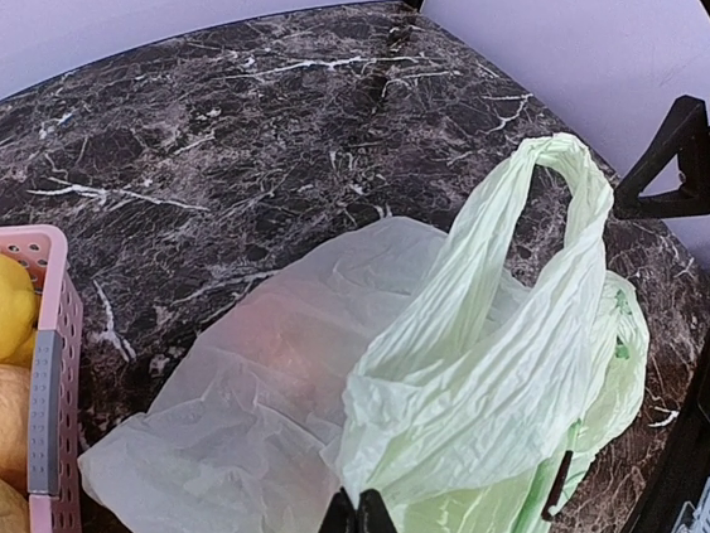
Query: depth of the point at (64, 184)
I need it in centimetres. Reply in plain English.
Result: In camera coordinates, the point at (64, 184) has a depth of 31.1 cm.
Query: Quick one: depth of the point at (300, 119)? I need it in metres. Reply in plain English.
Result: The point at (300, 119) has a depth from the camera of 0.418 m.
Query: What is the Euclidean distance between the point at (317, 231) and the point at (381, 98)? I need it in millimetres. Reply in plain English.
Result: The Euclidean distance from the point at (317, 231) to the point at (381, 98) measures 213 mm.
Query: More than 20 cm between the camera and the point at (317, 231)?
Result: Yes.
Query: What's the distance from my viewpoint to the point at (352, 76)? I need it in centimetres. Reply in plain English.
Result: From the lens, the point at (352, 76) is about 48.4 cm away.
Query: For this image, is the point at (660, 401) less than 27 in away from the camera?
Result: Yes.
